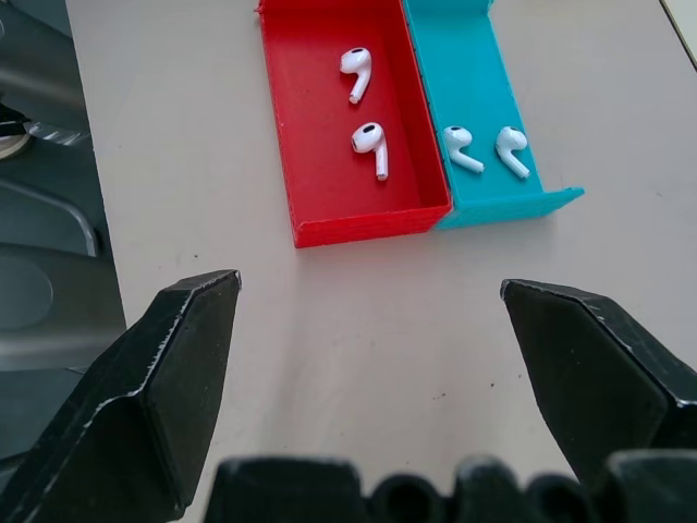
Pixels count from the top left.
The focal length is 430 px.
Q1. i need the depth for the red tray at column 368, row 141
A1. About 22.6cm.

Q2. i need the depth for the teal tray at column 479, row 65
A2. About 26.5cm.

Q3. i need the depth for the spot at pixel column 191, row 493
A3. About 7.0cm.

